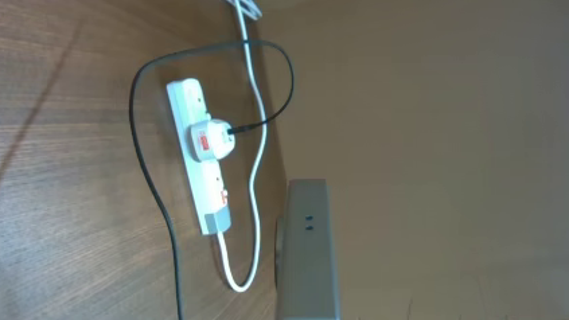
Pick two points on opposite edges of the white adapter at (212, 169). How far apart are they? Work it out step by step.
True size ≈ 20.4 cm
Edges: (191, 79), (227, 228)
Apparent size = √((227 - 191)² + (228 - 79)²) = 153 px
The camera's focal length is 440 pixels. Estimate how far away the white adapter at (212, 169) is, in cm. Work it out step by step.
Distance = focal length · true size / apparent size = 440 · 20.4 / 153 = 58.7 cm
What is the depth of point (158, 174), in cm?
50.5
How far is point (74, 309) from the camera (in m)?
0.364
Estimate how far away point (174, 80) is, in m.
0.565
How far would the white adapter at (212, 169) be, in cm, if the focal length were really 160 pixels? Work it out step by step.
Distance = focal length · true size / apparent size = 160 · 20.4 / 153 = 21.3 cm
